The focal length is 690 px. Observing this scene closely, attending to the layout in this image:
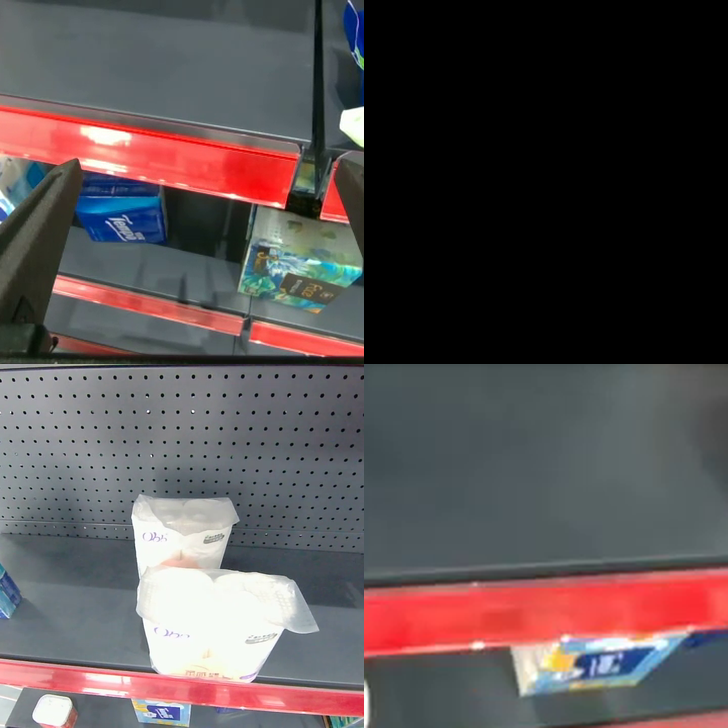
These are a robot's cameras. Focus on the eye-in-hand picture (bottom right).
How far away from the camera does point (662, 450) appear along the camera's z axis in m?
0.425

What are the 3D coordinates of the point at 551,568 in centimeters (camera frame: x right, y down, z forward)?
(0.2, 1.2, 37.3)

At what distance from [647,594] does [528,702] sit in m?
0.404

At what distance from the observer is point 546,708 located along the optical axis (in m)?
0.766

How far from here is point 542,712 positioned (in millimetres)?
763

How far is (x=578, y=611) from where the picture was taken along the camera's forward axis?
387mm

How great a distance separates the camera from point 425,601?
0.353 meters

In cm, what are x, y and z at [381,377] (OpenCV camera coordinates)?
(-9.8, -10.0, 39.9)

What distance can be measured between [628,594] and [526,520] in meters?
0.071

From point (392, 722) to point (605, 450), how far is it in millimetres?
435

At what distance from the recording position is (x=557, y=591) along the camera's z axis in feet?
1.227

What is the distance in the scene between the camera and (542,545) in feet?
1.235

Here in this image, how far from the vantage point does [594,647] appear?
652 mm

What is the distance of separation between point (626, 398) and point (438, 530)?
0.154 meters

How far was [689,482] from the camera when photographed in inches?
16.56

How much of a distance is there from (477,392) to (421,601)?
13.7cm

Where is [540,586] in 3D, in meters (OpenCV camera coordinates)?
(-0.004, 0.022, 0.369)
